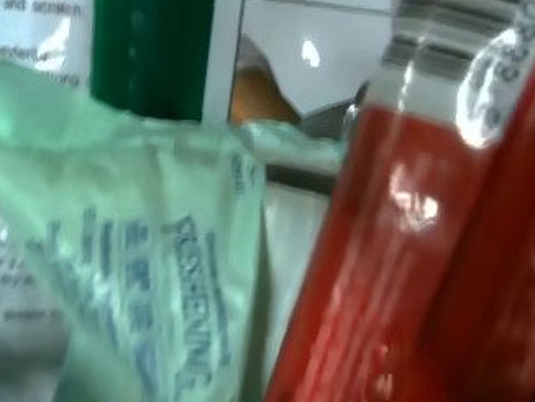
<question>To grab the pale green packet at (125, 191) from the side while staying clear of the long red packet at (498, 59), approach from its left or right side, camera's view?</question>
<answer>left</answer>
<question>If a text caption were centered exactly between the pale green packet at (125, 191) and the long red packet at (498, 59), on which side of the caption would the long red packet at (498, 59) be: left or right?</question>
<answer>right</answer>
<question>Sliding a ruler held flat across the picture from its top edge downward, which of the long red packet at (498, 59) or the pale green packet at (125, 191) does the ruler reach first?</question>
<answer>the long red packet</answer>
